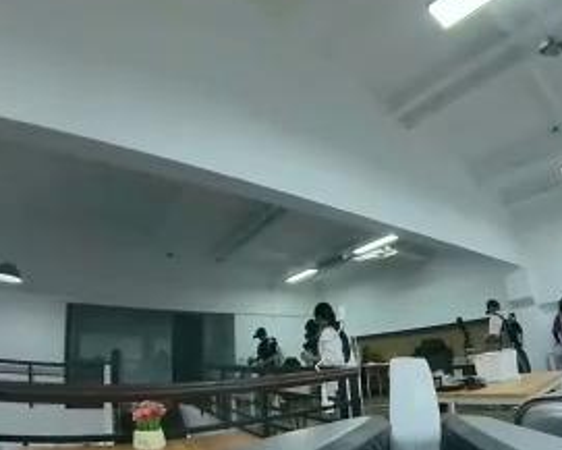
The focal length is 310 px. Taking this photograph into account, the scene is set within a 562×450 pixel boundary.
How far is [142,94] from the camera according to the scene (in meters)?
1.986

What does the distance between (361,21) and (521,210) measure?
4.110m

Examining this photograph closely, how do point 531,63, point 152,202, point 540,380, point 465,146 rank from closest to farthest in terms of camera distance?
point 540,380, point 531,63, point 465,146, point 152,202

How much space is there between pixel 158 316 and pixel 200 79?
256.46 inches

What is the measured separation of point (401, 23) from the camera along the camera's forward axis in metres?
2.487

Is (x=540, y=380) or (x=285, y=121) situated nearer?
(x=540, y=380)

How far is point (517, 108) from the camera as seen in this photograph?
9.420 feet

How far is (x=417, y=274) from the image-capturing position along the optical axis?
584.7cm

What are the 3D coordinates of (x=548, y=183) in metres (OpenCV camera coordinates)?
(3.933, -0.794, 3.589)

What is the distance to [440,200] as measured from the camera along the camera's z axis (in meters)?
3.268

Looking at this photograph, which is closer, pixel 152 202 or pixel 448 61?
pixel 448 61

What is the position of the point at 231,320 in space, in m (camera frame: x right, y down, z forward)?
(-1.256, 2.223, 7.659)

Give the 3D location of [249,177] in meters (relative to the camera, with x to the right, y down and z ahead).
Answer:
(-0.207, -0.310, 2.175)

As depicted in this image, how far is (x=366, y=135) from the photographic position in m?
2.934

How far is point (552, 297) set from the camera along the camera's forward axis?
3553mm

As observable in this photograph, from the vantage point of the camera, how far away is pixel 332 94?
2883 mm

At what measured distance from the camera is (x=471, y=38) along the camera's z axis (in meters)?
2.386

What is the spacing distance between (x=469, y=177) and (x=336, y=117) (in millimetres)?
2360

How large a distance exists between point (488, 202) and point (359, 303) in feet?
12.857

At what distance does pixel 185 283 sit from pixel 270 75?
5685 millimetres

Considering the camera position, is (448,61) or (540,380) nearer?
(540,380)

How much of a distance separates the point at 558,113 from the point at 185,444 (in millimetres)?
4417

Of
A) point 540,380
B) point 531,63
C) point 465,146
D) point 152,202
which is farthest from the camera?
point 152,202
